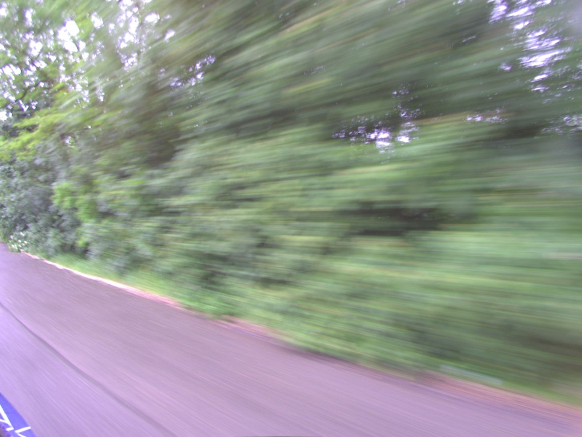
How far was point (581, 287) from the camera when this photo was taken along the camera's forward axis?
2616 mm

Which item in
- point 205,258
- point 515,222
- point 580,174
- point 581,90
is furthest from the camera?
point 205,258

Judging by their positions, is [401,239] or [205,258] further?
[205,258]

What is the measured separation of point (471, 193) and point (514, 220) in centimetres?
141

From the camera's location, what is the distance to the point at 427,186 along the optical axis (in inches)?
127

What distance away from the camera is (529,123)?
512 cm

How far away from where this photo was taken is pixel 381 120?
338cm

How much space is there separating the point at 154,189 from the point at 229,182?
6.76 ft

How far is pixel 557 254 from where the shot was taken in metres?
2.61

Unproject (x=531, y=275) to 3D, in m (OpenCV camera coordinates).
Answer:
(1.72, 0.40, 2.65)

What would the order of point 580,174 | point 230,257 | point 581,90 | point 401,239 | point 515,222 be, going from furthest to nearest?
point 230,257 > point 401,239 > point 515,222 > point 581,90 > point 580,174

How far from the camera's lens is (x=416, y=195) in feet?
10.3

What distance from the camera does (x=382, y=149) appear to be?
3.75 metres

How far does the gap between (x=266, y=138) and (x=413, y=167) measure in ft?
6.50

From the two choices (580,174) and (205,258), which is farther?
(205,258)

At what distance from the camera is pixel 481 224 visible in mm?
4223

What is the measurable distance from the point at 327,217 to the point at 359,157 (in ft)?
2.28

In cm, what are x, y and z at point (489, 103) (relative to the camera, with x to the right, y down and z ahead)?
(170, -95, 315)

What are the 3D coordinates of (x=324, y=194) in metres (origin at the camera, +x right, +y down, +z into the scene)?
(0.40, -0.28, 4.35)

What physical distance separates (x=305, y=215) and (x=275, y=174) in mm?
698

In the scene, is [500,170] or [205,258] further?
[205,258]

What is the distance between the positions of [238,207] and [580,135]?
3.75m

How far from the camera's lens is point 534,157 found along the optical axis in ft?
10.9
